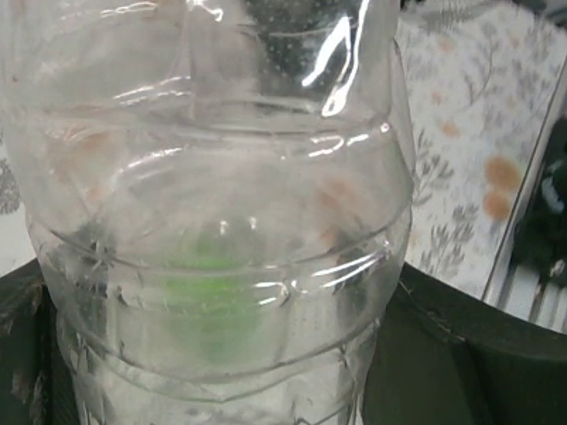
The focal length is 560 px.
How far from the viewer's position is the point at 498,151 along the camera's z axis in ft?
1.949

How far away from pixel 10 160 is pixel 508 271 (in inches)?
17.89

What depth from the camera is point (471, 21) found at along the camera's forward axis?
0.672m

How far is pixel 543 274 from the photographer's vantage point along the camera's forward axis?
1.785ft

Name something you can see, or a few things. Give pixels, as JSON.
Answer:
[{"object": "unlabelled clear bottle", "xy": [208, 148]}]

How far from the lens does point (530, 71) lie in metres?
0.659

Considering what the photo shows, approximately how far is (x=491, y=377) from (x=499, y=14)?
71.3 centimetres

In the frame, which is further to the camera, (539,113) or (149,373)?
(539,113)

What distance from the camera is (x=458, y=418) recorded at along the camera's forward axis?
0.078 meters

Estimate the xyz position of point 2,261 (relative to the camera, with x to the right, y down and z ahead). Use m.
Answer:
(-0.219, 0.039, 0.412)

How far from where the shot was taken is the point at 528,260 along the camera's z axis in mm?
540

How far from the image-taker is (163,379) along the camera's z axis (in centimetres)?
9.8

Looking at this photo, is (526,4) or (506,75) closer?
(506,75)

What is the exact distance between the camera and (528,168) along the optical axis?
594 millimetres

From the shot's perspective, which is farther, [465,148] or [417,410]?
[465,148]

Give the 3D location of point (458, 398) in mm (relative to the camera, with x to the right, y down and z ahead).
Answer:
(23, 24, 78)

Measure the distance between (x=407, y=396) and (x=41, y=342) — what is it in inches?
2.41
